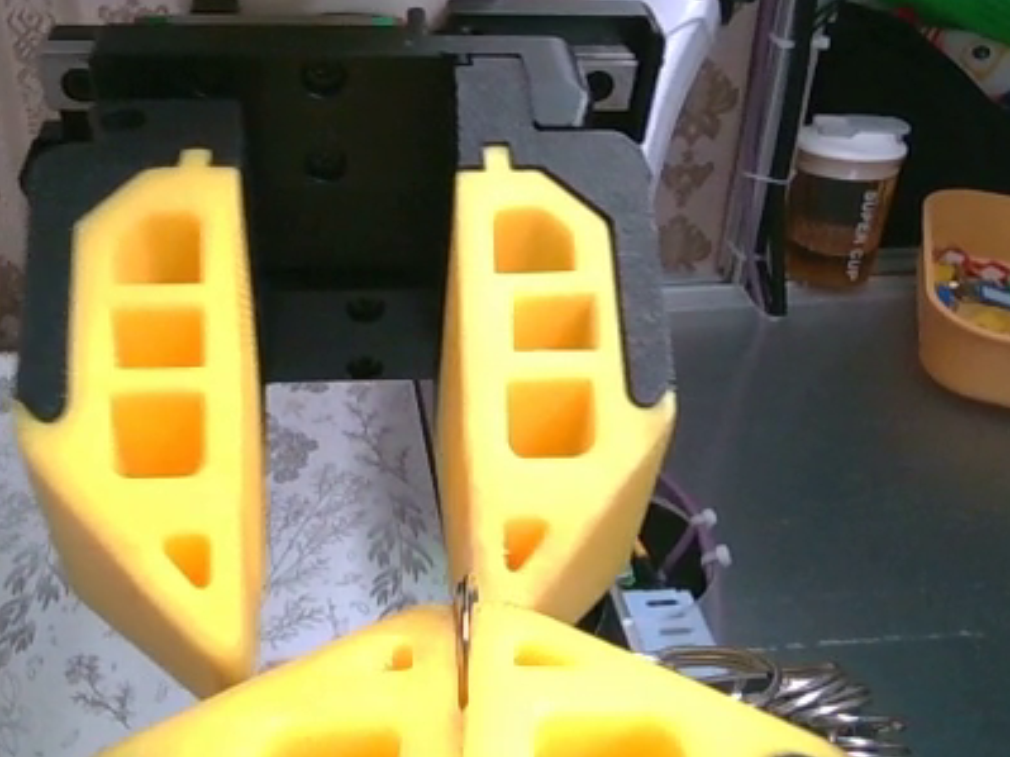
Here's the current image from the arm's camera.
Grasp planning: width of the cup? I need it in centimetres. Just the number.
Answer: 8.2
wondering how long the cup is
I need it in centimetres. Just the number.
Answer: 14.3
